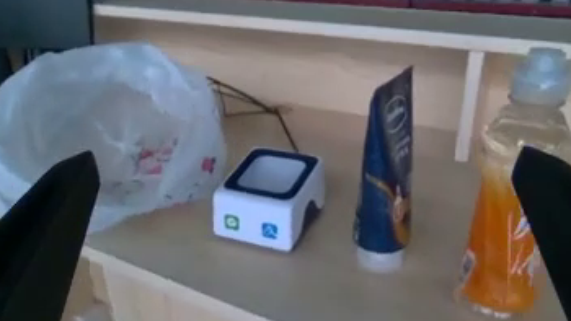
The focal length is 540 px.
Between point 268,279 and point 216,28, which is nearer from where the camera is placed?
point 268,279

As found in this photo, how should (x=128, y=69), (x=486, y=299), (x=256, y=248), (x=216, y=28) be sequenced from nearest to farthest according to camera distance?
1. (x=486, y=299)
2. (x=256, y=248)
3. (x=128, y=69)
4. (x=216, y=28)

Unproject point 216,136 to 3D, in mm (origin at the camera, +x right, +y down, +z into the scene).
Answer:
(-88, -31, 679)

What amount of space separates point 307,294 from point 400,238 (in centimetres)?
10.0

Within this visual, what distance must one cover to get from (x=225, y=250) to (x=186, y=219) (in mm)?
85

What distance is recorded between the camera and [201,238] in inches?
22.53

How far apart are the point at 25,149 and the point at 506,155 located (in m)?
0.570

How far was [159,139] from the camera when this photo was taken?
0.787m

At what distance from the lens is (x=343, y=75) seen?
0.924m

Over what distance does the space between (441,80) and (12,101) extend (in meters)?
0.609

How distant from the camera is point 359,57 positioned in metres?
0.893

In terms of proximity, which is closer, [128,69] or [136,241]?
[136,241]

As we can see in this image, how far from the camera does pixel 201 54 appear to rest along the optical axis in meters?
1.081

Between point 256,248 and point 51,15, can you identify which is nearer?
point 256,248

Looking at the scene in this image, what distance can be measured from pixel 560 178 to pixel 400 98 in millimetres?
357

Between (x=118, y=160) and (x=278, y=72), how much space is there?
14.58 inches

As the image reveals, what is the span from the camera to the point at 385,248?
0.491m

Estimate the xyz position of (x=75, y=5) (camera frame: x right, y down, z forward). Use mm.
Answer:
(-404, -299, 1030)

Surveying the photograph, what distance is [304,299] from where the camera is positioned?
0.485 m

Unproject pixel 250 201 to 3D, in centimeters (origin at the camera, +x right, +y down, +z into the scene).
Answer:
(-3.5, 4.1, 53.2)

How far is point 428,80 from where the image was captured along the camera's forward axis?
0.847 meters

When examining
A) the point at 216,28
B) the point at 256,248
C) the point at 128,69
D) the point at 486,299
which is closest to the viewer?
the point at 486,299

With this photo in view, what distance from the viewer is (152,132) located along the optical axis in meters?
0.799
